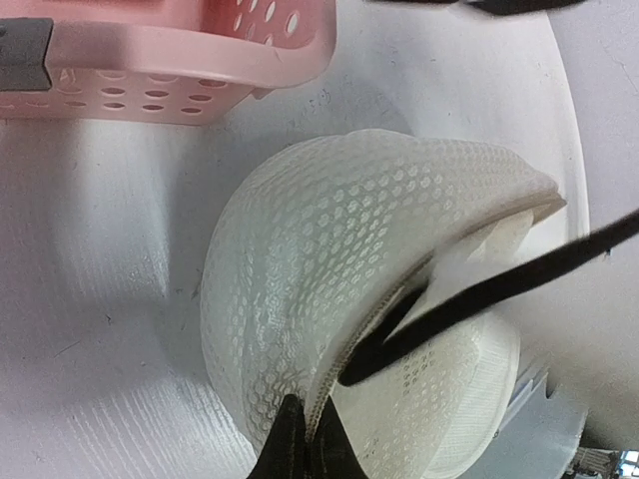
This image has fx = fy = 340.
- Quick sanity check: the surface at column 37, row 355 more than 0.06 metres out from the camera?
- yep
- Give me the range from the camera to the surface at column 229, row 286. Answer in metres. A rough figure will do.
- 0.12 metres
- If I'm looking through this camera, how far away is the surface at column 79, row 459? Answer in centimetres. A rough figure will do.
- 11 centimetres
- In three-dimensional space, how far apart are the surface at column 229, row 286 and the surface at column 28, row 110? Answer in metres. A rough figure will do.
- 0.10 metres
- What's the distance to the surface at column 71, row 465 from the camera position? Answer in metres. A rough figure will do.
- 0.10 metres
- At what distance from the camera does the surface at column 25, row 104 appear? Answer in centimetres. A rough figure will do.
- 8 centimetres
